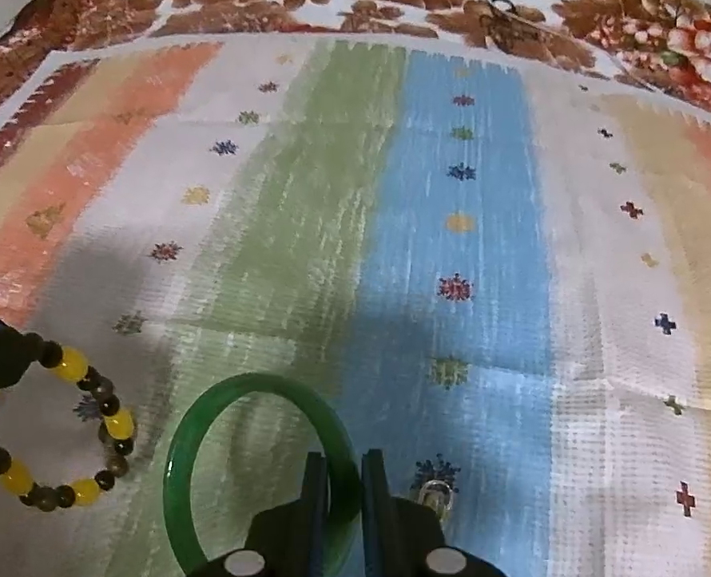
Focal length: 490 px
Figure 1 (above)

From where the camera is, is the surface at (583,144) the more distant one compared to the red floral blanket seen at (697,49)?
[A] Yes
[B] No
B
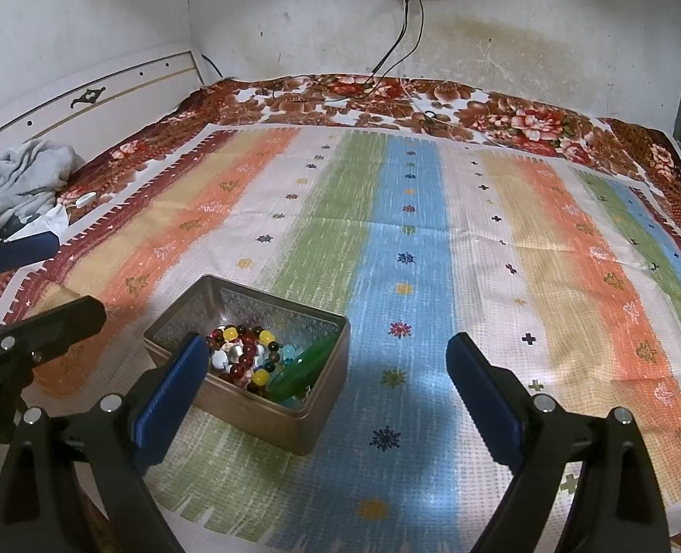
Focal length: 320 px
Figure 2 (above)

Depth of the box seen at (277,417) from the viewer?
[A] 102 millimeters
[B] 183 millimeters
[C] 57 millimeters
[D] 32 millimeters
B
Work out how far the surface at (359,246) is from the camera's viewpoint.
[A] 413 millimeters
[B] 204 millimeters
A
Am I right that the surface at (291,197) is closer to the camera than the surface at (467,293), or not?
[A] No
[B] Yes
A
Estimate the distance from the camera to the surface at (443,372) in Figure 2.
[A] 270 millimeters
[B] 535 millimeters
A
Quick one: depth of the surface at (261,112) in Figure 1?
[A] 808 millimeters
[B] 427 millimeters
B
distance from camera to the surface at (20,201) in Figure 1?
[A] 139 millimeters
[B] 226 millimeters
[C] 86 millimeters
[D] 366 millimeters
D
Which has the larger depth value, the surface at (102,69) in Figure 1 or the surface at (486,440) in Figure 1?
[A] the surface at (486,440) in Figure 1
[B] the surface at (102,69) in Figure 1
B
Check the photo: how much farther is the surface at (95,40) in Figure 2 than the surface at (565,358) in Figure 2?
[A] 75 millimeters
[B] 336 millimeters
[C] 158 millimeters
B
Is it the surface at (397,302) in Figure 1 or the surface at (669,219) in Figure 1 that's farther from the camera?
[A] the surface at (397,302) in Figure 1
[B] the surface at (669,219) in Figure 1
B
